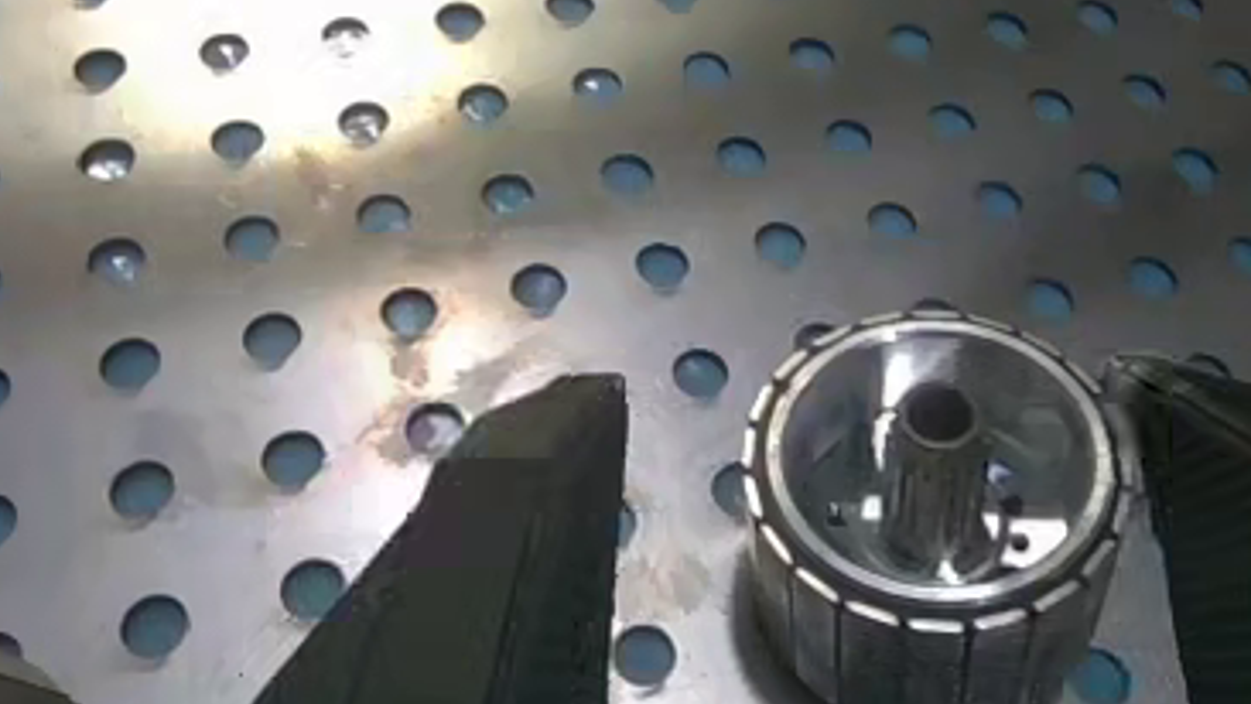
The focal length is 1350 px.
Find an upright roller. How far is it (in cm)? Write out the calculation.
Pixel: (938, 517)
Endpoints: (750, 521), (1122, 521)
Size in pixels = 1122 − 750 = 372 px
Real size ≈ 3.4 cm
Distance from the camera = focal length × real size / size in pixels = 1350 × 3.4 / 372 = 12.3 cm
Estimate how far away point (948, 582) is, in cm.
11.9
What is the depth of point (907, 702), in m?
0.126
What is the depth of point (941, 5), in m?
0.193
